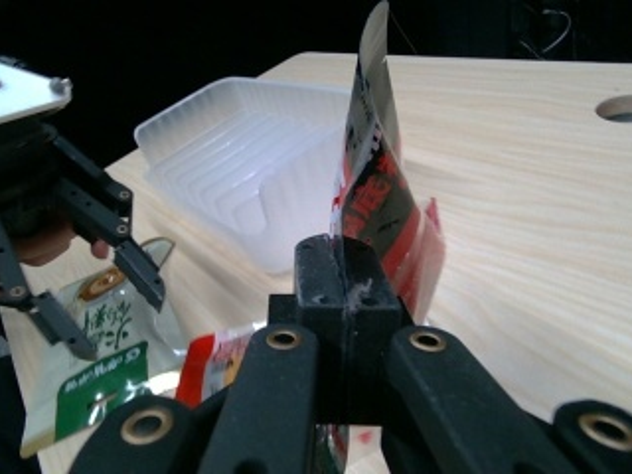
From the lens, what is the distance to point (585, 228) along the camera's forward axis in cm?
29.6

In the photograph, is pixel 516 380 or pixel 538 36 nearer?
pixel 516 380

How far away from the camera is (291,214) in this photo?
30.6cm

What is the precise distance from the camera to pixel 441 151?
0.413 meters

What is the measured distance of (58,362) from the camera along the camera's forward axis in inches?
12.98

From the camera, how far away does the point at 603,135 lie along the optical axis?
1.195 ft

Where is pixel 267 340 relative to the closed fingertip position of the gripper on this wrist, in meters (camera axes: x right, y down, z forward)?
(-0.009, 0.010, -0.044)

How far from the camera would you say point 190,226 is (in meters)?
0.436

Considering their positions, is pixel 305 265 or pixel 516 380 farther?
pixel 516 380

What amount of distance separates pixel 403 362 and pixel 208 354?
0.241 m

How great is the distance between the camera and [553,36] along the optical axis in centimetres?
149.8

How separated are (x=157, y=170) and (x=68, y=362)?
0.637ft

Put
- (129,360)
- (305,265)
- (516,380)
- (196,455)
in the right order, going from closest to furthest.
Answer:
(196,455), (305,265), (516,380), (129,360)

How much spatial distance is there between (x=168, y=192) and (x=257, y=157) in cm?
10.4

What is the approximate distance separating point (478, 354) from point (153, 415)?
228 millimetres

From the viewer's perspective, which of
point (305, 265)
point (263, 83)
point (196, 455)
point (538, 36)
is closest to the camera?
point (196, 455)

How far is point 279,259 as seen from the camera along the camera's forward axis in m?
0.324

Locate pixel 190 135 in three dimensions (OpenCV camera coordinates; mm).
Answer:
(-140, -113, 468)

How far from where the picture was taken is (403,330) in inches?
2.88

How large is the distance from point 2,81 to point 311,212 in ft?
0.658

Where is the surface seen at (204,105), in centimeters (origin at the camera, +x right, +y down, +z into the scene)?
(-12.5, -14.6, 47.0)

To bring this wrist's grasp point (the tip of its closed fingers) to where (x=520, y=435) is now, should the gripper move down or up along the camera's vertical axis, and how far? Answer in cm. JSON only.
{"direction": "down", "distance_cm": 1.6}

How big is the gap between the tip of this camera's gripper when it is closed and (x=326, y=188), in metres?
0.213

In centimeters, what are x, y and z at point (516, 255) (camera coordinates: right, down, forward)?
(13.3, 1.2, 29.4)

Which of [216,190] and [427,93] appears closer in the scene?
[216,190]

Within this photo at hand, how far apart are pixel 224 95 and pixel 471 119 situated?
0.263 m

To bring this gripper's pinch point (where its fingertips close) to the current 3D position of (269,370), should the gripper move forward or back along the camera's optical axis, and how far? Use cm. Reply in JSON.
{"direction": "back", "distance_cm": 5.1}
